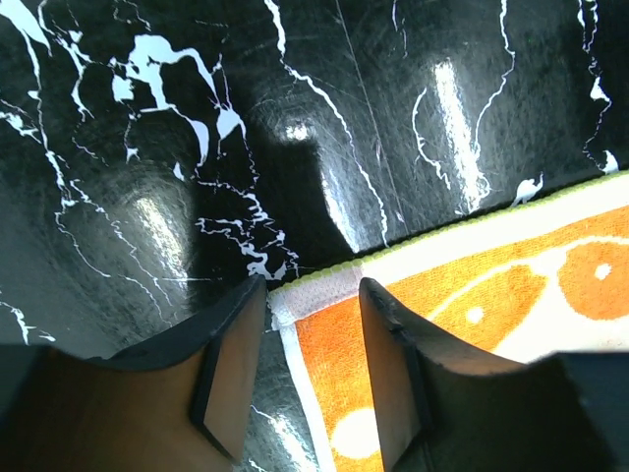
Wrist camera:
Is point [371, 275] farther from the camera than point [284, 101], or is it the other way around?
point [371, 275]

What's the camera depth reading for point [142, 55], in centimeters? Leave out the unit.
12.0

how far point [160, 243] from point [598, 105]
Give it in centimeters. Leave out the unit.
18.1

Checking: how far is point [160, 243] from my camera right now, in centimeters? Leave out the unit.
14.0

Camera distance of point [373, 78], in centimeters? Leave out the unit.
13.5

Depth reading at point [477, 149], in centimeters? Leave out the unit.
15.1

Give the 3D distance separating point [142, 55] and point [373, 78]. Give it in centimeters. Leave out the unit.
7.7

